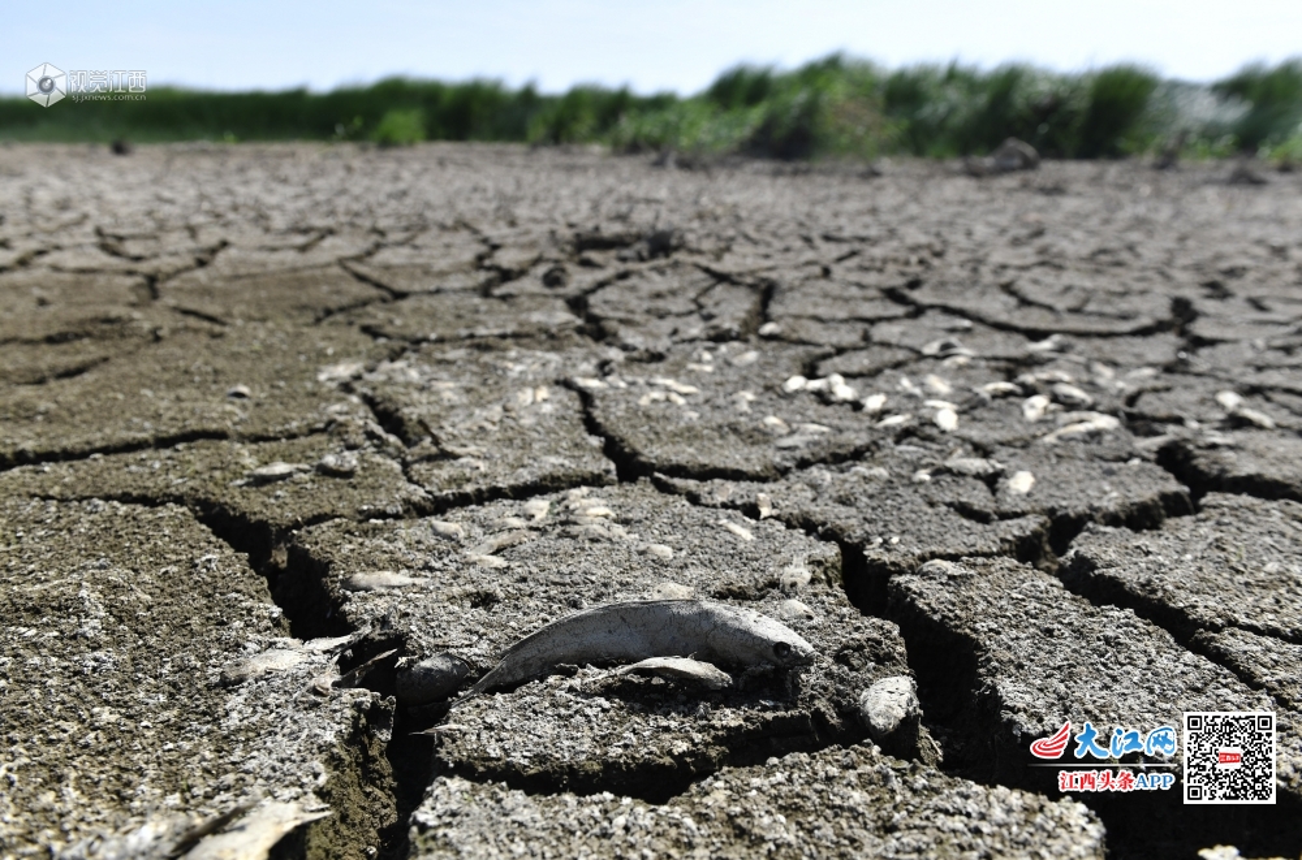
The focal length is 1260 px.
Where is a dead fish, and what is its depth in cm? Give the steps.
Position in the image: (650, 639)
Endpoints: (470, 688), (806, 642)
Size in the image = sqrt((806 - 470)^2 + (688 - 642)^2) = 339 px
Real size: about 10.5 cm
Distance = focal length * real size / size in the image = 1260 * 10.5 / 339 = 39.0 cm
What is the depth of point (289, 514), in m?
0.469
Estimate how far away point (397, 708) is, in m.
0.378
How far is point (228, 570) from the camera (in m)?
0.433
